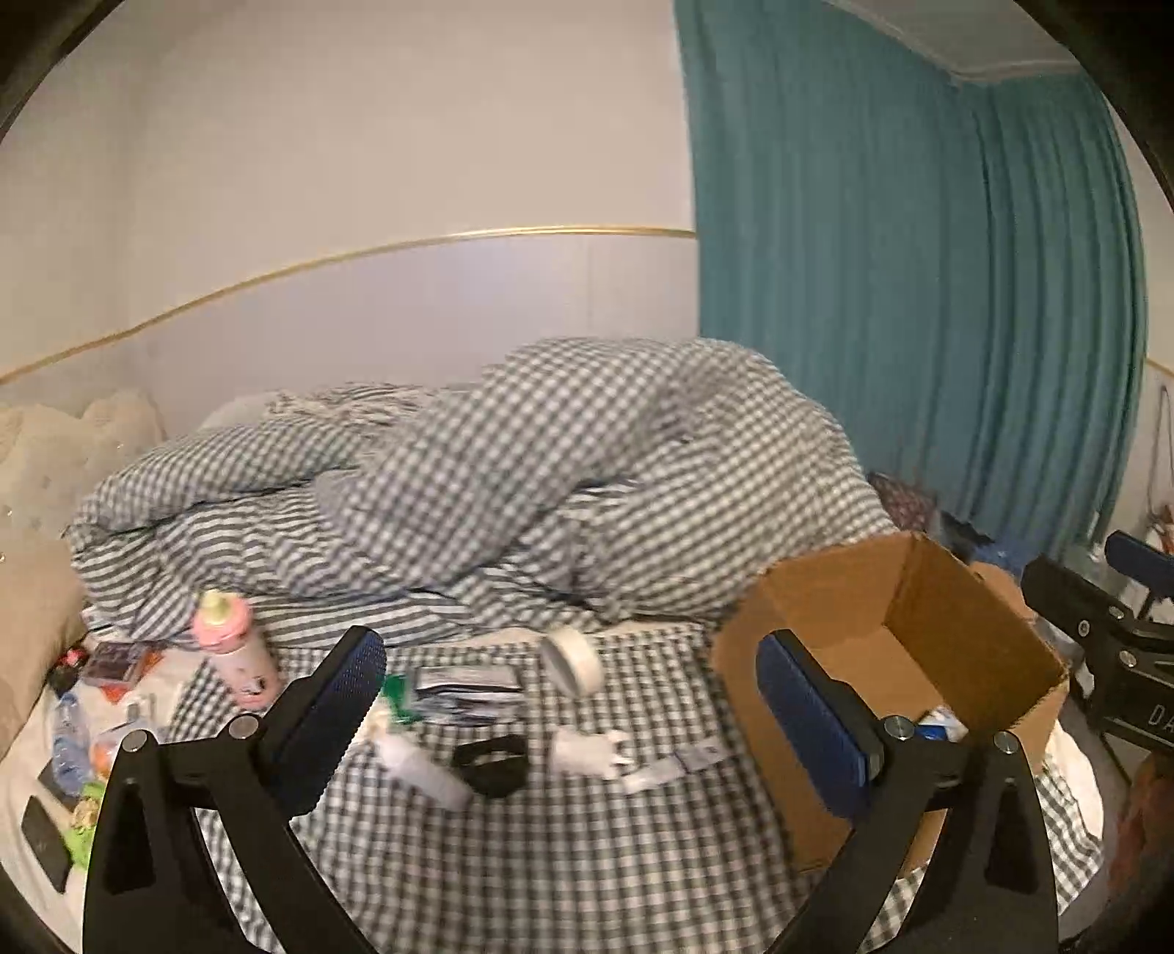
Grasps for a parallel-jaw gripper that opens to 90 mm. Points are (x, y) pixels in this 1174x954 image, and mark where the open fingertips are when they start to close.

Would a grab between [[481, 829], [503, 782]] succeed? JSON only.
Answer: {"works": false, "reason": "finger_hits_object"}

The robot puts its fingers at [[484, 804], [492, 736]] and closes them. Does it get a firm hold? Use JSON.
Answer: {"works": true}

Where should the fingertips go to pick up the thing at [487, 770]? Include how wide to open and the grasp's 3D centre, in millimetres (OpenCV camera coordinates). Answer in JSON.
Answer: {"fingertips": [[420, 801], [435, 754]], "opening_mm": 58, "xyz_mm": [-136, 264, 362]}

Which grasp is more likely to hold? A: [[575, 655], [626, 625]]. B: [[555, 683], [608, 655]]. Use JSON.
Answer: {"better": "B", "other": "finger_hits_object"}

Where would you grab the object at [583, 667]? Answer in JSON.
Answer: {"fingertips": [[544, 677], [604, 648]]}

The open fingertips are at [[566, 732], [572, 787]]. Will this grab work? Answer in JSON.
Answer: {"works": true}

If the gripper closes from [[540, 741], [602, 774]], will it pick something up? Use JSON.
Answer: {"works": false, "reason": "slips"}

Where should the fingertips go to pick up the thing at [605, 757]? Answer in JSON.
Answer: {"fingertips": [[545, 768], [632, 748]]}

